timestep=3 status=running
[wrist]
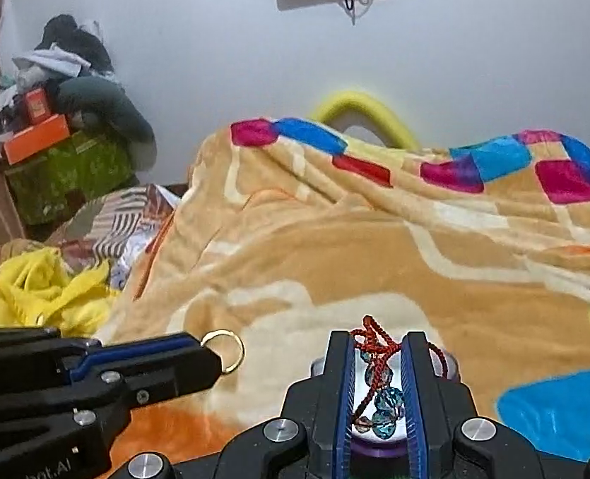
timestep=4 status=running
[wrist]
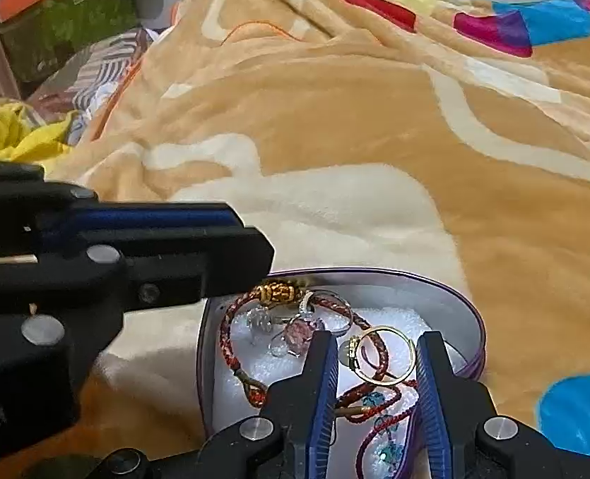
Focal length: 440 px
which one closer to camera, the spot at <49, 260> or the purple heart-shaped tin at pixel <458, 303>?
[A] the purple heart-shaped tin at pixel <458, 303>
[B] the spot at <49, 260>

[B]

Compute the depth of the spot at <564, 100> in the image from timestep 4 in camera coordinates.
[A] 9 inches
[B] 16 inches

[B]

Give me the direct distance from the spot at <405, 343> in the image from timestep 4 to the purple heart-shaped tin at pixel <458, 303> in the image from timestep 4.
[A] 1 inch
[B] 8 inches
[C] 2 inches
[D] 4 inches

[A]

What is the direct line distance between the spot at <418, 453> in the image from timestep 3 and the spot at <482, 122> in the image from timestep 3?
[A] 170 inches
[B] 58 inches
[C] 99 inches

[B]

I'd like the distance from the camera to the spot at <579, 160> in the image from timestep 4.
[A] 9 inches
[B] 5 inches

[A]

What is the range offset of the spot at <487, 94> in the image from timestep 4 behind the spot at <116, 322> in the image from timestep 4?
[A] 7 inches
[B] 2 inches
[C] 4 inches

[A]

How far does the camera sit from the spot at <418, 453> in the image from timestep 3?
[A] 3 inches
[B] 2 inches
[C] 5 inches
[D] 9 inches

[A]

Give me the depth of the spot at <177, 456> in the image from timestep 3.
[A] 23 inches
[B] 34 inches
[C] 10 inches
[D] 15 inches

[C]

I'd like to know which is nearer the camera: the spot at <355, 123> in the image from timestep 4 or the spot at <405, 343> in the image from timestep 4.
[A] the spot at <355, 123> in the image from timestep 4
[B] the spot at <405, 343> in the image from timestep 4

[B]

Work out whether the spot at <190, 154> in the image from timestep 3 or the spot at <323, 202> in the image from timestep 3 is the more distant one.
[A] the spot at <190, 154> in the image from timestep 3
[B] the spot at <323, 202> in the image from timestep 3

[A]

